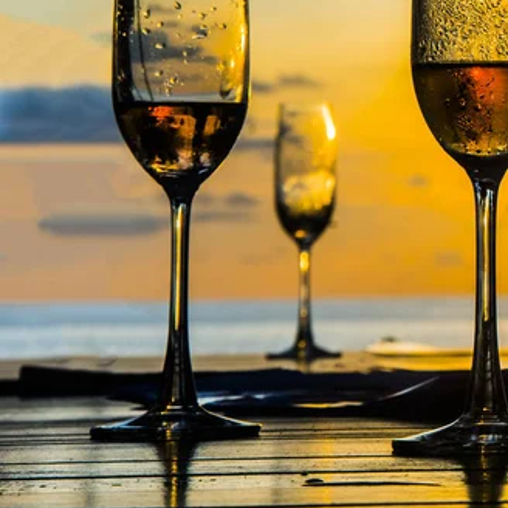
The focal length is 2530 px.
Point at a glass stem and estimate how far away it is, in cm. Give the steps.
Position in the image: (487, 315)
Edge pixels: (483, 178), (487, 420)
Size in the image = sqrt((487 - 483)**2 + (420 - 178)**2) = 242 px
True size ~ 8.7 cm
Distance = focal length * true size / size in the image = 2530 * 8.7 / 242 = 91.0 cm
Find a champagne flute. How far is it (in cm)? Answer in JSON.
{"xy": [485, 67], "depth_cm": 91.0}
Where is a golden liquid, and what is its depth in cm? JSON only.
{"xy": [487, 109], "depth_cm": 91.8}
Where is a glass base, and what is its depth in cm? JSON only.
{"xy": [485, 440], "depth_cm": 87.6}
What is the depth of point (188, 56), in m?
0.96
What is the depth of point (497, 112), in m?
0.92
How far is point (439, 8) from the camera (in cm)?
90.9
